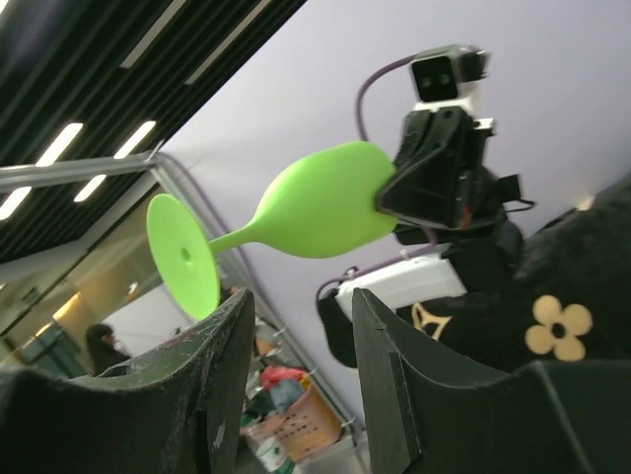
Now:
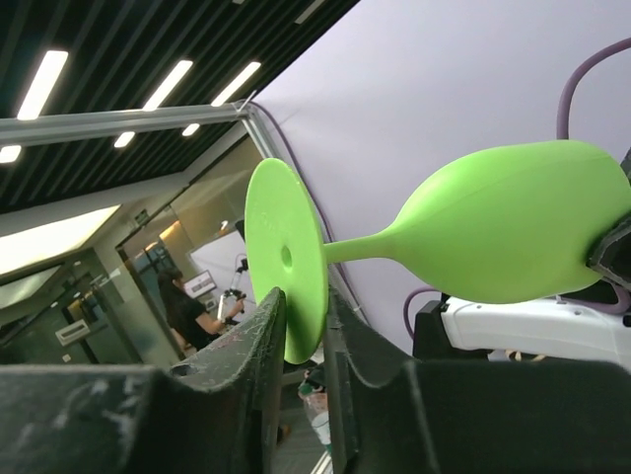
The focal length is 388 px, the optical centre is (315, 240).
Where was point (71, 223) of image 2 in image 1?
out of view
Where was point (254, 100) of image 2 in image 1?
[161, 149]
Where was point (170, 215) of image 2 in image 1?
[66, 290]
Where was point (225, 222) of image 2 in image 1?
[133, 285]
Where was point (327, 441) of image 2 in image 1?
[274, 468]
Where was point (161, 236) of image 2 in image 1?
[56, 315]
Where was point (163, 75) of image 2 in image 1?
[49, 140]
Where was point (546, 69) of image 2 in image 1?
[401, 106]
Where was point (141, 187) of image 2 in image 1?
[29, 261]
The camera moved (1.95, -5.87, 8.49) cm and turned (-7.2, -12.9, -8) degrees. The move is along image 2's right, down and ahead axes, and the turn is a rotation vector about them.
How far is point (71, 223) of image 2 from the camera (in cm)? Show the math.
Match in image 1: out of view, so can't triangulate
Estimated depth ≈ 439.0 cm
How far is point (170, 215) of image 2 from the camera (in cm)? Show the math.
Match in image 1: (66, 290)
Lens distortion: small
Without the rotation = (66, 290) rotated by (7.2, 12.9, 8) degrees = (175, 213)
Parallax in x = 175 - 170 = 5 px, too small to triangulate
Estimated depth ≈ 491.1 cm
